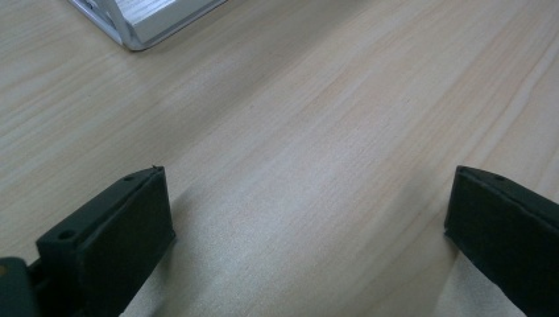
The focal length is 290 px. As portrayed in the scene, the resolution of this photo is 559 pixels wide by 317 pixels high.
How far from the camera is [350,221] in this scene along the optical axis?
0.128m

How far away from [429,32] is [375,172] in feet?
0.361

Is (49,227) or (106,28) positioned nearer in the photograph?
(49,227)

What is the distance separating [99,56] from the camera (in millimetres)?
184

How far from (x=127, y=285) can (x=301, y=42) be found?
161 millimetres

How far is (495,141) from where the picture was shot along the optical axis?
5.66 inches

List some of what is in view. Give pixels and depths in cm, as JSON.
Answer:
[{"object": "rack", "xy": [141, 21], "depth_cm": 17.3}]

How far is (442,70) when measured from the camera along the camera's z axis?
0.167m

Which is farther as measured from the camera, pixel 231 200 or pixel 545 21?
pixel 545 21

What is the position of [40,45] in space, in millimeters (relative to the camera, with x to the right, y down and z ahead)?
(-161, -76, 190)

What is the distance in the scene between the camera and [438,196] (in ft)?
0.432

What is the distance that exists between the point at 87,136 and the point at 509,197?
0.184 metres

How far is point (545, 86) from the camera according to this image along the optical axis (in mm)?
159

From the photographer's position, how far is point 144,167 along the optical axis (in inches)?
5.71

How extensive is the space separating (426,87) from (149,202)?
6.05 inches

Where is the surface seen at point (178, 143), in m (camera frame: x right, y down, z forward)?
(-0.053, -0.008, 0.150)

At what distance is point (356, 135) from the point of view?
0.486 feet
